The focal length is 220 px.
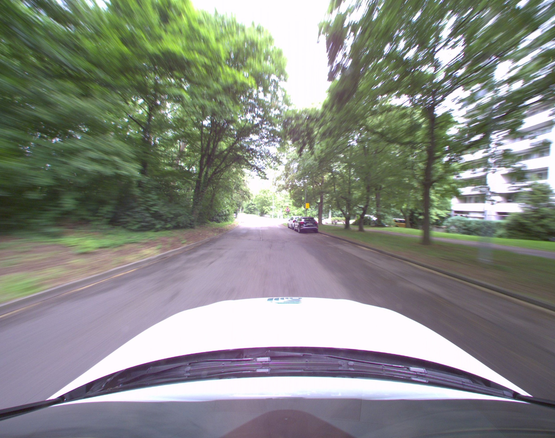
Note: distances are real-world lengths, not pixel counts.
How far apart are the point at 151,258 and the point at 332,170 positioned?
19.6m

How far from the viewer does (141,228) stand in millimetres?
10568

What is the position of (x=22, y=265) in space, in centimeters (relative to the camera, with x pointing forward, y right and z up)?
(492, -567, -101)

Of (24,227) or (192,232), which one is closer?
(24,227)

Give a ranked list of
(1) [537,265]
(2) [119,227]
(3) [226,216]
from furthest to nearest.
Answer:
1. (3) [226,216]
2. (2) [119,227]
3. (1) [537,265]

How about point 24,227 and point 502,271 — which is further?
point 24,227

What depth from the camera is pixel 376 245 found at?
10.1m

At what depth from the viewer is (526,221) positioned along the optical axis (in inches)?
686

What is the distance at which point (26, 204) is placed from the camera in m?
8.12

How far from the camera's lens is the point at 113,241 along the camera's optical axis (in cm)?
771

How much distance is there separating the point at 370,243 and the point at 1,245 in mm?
12855

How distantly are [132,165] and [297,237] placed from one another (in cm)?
1087

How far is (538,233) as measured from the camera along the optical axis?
702 inches

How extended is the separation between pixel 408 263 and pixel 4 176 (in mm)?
11877

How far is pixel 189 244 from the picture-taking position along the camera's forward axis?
11197 millimetres

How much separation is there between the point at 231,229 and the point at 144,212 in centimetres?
1436

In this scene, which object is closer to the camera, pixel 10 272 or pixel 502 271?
pixel 10 272

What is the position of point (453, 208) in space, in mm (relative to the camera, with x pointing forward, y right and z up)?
(36545, 30410, 1884)

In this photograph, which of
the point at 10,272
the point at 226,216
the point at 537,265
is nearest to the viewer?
the point at 10,272

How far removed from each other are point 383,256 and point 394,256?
1.22 ft

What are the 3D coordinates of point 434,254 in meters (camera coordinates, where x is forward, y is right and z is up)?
(7.69, 5.68, -1.26)

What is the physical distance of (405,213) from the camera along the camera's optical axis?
32.6m

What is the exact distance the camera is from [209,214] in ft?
80.5
